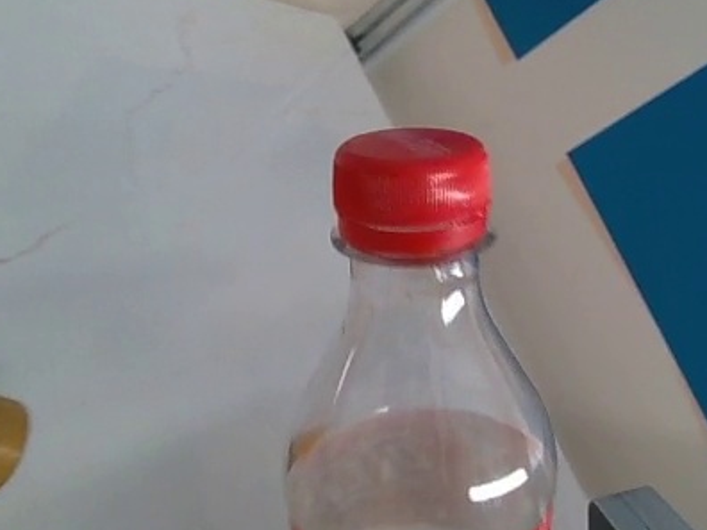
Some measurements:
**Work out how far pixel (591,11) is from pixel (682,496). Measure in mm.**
Close to 501mm.

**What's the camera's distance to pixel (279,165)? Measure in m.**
Depth: 0.576m.

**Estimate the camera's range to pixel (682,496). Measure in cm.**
Somewhere near 67.7cm.

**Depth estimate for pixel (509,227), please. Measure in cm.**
Depth: 76.0cm.

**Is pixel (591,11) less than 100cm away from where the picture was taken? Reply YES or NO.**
YES

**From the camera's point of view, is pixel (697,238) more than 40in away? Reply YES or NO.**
NO

